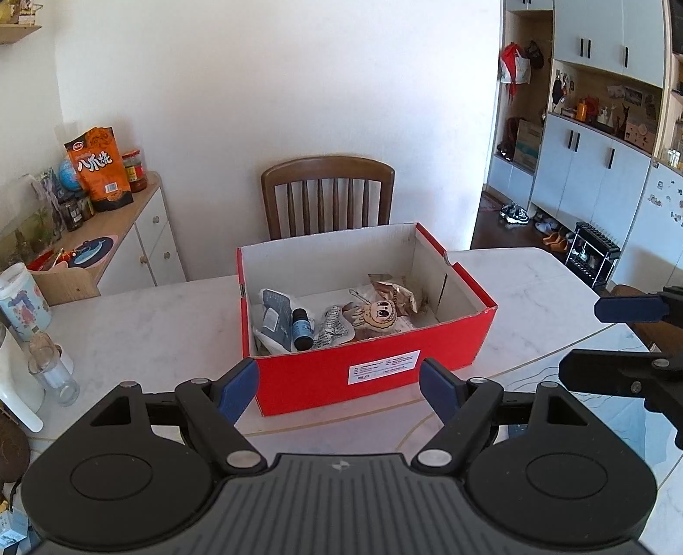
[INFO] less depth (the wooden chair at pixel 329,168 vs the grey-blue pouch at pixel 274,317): grey-blue pouch
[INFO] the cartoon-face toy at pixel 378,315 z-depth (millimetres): 384
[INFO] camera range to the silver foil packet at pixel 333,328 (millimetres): 410
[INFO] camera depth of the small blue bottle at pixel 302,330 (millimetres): 398
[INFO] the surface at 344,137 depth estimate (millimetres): 1058
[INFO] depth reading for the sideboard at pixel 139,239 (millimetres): 764
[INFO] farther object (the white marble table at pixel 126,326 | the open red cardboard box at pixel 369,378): white marble table
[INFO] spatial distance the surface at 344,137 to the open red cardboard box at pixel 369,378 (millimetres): 930
